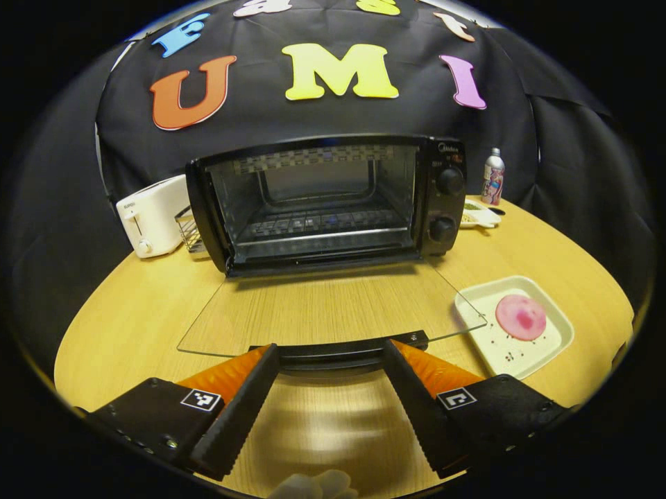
**Question:** At what distance from the camera does the point at (315,278) appear? A rough figure will do.
**Answer:** about 28 cm

**Question:** I need to know which is nearer the camera, the point at (383,208) or the point at (405,164).
**Answer:** the point at (405,164)

**Question:** Let me know the depth of the point at (161,194). A rough figure will do.
**Answer:** about 33 cm

